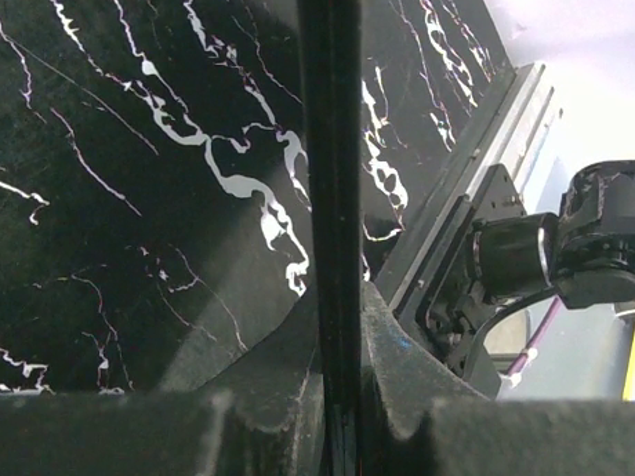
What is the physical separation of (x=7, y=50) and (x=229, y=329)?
0.483ft

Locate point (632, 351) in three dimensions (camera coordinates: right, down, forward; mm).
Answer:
(398, 143, 731)

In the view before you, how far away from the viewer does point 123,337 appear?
0.803 ft

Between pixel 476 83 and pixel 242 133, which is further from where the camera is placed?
pixel 476 83

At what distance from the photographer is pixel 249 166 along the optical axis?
1.008 ft

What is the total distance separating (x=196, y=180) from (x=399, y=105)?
194 mm

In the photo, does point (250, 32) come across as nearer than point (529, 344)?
Yes

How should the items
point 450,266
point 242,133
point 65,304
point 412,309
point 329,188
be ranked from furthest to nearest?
point 450,266, point 412,309, point 242,133, point 65,304, point 329,188

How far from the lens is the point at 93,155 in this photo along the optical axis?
24.5 centimetres

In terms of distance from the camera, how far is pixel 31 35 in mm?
233

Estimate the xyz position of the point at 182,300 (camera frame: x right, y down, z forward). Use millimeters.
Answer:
(-59, 27, 267)

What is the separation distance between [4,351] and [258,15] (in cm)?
21.3

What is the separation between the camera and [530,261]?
1.347ft

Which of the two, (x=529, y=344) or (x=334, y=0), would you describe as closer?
(x=334, y=0)

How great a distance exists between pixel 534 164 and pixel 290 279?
0.374 metres

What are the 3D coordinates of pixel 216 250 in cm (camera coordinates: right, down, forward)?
(-4.7, 0.6, 28.5)

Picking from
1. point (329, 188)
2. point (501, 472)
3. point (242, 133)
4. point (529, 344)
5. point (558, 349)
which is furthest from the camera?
point (558, 349)

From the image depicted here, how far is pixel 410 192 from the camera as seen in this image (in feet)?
1.370

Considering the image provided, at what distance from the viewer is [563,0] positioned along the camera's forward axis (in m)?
0.577

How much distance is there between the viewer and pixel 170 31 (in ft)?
0.924

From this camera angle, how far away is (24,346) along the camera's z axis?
0.217m

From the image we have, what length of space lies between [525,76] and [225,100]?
428 mm

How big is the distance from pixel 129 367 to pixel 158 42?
14.6 centimetres
